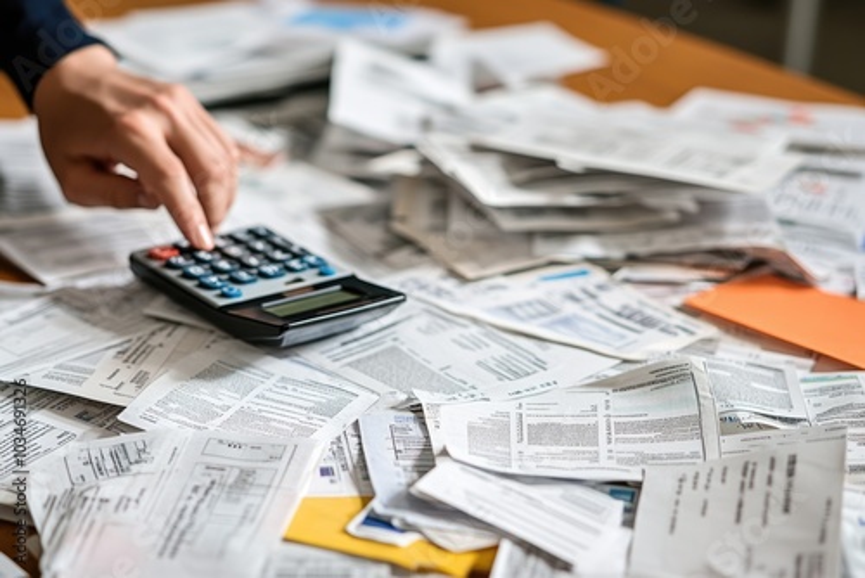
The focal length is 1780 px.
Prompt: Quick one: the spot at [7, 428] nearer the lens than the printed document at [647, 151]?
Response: Yes.

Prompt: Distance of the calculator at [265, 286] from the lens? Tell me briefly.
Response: Close to 103.8 centimeters.

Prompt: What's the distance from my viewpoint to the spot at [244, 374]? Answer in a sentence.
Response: The spot at [244, 374] sits about 98.3 centimeters away.

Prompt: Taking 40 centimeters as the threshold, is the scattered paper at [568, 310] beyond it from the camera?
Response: Yes.

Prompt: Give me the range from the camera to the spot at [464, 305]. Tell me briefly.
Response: Close to 106.7 centimeters.

